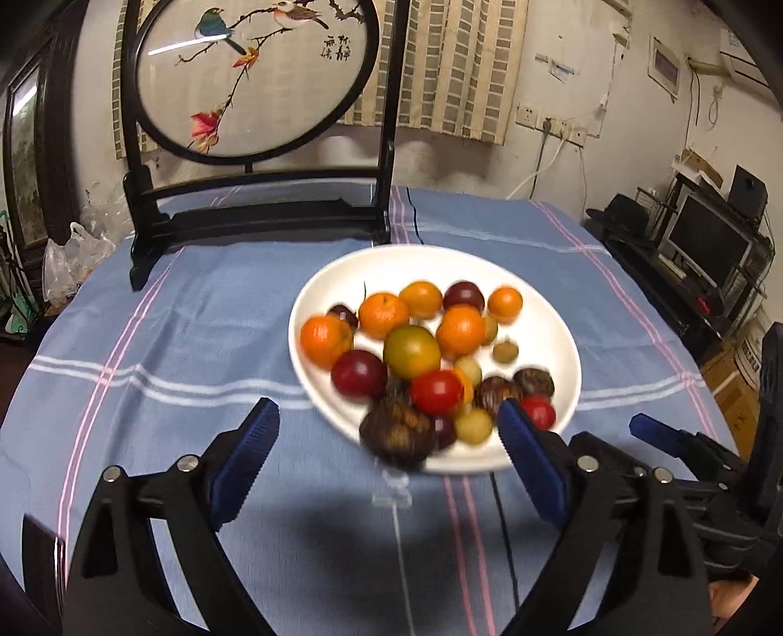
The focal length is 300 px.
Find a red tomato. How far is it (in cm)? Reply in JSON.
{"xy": [436, 391], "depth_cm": 15.9}
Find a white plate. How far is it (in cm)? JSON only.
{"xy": [547, 313], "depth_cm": 28.0}
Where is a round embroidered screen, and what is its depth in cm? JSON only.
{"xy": [255, 79], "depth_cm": 23.0}
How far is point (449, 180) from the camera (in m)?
1.004
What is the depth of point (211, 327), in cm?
26.1
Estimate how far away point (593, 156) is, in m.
0.903
